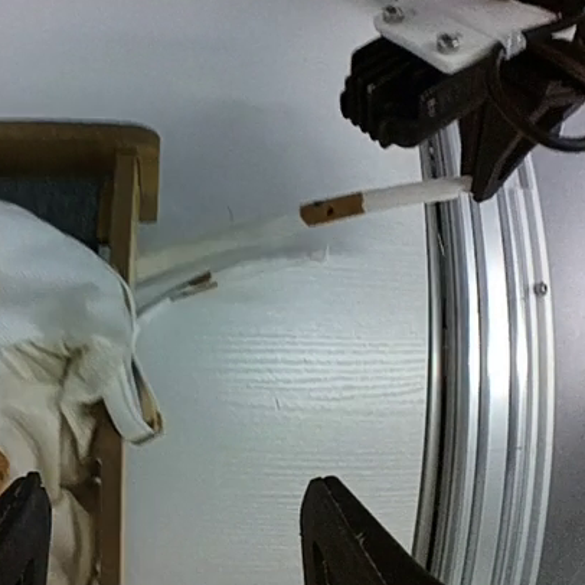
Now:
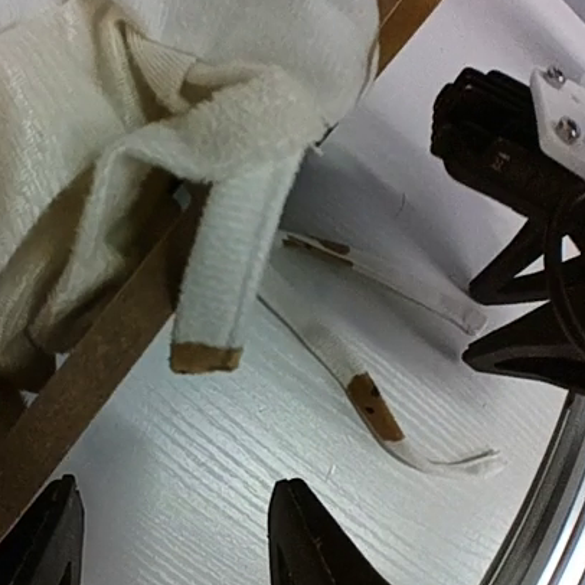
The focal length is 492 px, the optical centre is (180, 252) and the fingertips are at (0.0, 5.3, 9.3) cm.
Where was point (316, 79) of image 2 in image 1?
[113, 334]
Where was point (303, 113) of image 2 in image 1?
[117, 350]
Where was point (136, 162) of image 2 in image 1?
[74, 403]
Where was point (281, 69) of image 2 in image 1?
[97, 335]
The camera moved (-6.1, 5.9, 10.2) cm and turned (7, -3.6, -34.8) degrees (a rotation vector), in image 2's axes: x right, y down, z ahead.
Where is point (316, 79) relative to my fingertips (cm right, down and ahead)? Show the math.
Match in image 1: (113, 334)
Lens distortion: noticeable, but triangulation still works here
Corrected for the turn = (113, 334) rotated by (-7, 3.6, 34.8) degrees = (88, 347)
Shift in y = 347 − 79 = 268 px
Pixels from centre = 347 − 252 = 95 px
Depth = (focal length × move down − pixels from centre × move ahead) ÷ shift = (492 × 5.9 − 95 × 10.2) ÷ 268 = (2902.8 − 969) ÷ 268 = 1933.8 ÷ 268 = 7.2 cm
Right of the camera ≈ 2.1 cm
Down from the camera ≈ -2.7 cm
From the fingertips = (right, down, depth) − fingertips = (2.1, -2.7, 7.2) − (0.0, 5.3, 9.3) = (2.1, -8.0, -2.1) cm
Would closing now pinch that exact spot? no
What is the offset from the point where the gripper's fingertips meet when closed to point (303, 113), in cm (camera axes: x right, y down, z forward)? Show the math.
Match in image 1: (117, 350)
Lens distortion: small
Corrected for the turn = (117, 350) rotated by (-7, 3.6, 34.8) degrees = (82, 363)
Shift in y = 363 − 113 = 250 px
Pixels from centre = 363 − 252 = 111 px
Depth = (focal length × move down − pixels from centre × move ahead) ÷ shift = (492 × 5.9 − 111 × 10.2) ÷ 250 = (2902.8 − 1132.2) ÷ 250 = 1770.6 ÷ 250 = 7.1 cm
Right of the camera ≈ 1.9 cm
Down from the camera ≈ -2.1 cm
From the fingertips = (right, down, depth) − fingertips = (1.9, -2.1, 7.1) − (0.0, 5.3, 9.3) = (1.9, -7.4, -2.2) cm
Would closing now pinch that exact spot? no
